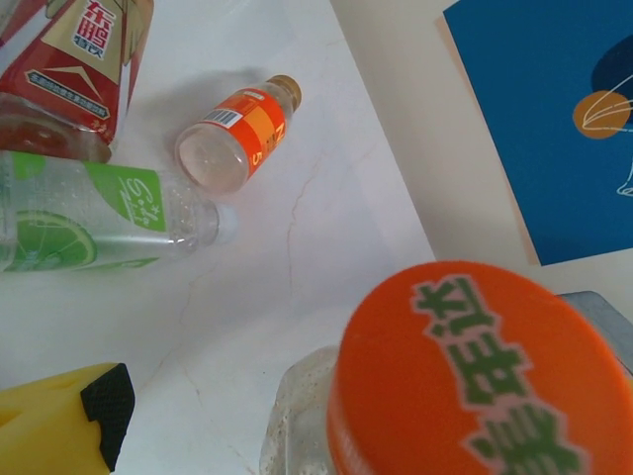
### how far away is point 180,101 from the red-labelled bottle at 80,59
about 126 mm

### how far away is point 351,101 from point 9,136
about 433 mm

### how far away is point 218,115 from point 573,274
about 563 mm

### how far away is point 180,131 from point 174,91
about 36 mm

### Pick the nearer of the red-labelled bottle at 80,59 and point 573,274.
the red-labelled bottle at 80,59

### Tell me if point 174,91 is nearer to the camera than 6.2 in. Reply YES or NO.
NO

